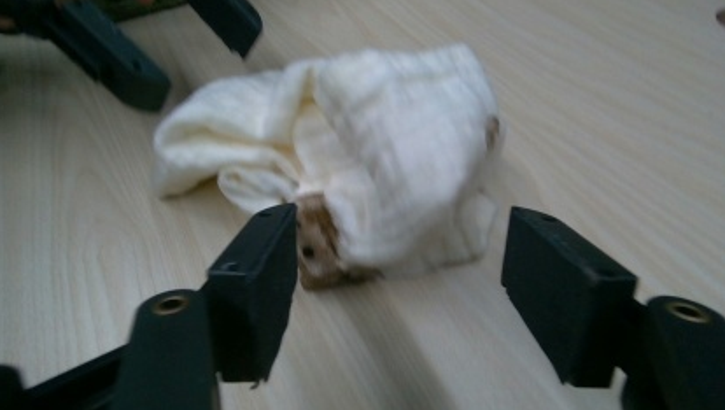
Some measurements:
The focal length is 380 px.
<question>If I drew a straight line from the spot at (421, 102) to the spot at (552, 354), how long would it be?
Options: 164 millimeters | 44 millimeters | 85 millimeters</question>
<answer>85 millimeters</answer>
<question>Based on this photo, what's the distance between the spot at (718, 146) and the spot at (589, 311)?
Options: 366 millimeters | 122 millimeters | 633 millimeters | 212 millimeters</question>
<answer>212 millimeters</answer>
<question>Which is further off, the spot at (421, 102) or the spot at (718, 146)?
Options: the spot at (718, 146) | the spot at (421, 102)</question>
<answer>the spot at (718, 146)</answer>
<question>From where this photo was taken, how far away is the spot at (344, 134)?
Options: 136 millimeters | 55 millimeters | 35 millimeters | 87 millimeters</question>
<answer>136 millimeters</answer>
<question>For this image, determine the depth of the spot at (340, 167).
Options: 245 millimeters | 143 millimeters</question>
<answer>143 millimeters</answer>
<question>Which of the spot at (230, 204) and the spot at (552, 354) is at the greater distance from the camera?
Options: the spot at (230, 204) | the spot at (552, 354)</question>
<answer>the spot at (230, 204)</answer>
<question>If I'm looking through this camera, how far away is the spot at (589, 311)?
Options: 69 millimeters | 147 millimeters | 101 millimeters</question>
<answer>69 millimeters</answer>
